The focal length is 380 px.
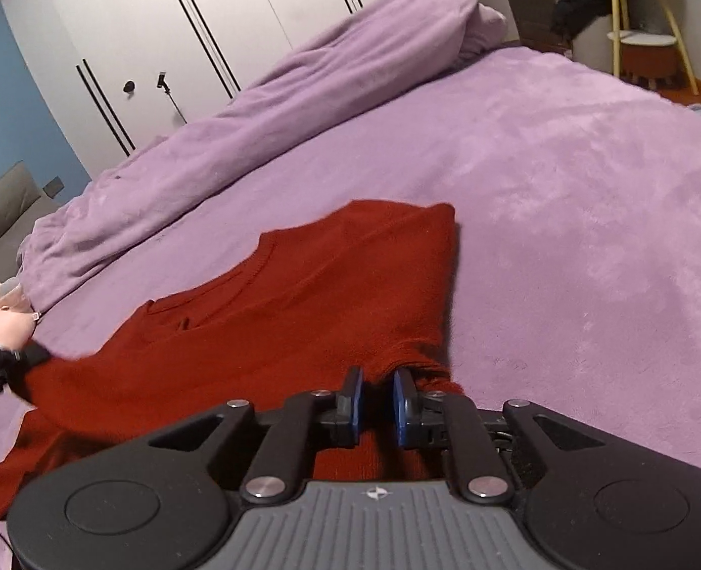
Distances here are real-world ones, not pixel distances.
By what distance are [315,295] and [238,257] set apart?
0.20 metres

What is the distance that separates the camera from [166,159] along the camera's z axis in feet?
2.71

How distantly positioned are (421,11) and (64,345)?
35.72 inches

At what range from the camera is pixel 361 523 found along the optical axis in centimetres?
4.8

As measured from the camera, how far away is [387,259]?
0.797 ft

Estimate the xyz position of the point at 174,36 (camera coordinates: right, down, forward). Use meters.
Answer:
(-1.010, -1.377, 1.603)

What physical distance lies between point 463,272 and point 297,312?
0.11m

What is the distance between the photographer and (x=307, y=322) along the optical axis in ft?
0.76

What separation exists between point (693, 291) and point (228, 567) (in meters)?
0.22

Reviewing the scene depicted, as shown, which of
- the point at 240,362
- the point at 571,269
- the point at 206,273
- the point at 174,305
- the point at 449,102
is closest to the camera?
the point at 571,269

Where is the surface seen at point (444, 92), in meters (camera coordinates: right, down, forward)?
(0.144, -0.306, 0.531)

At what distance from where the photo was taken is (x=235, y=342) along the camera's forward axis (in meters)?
0.23

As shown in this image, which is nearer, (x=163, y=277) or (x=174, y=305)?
(x=174, y=305)

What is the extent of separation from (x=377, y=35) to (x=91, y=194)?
36.67 inches

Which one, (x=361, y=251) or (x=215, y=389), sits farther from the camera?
(x=361, y=251)

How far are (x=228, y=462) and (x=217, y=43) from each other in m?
2.21

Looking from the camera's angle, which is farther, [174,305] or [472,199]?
[174,305]

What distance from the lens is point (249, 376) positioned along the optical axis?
0.21 m

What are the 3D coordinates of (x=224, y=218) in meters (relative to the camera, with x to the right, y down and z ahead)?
(-0.190, -0.099, 0.538)

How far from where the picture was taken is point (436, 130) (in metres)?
0.42

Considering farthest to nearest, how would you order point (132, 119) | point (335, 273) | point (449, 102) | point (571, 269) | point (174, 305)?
point (132, 119), point (449, 102), point (174, 305), point (335, 273), point (571, 269)

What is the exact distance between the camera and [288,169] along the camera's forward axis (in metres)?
0.56

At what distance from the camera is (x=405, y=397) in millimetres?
106
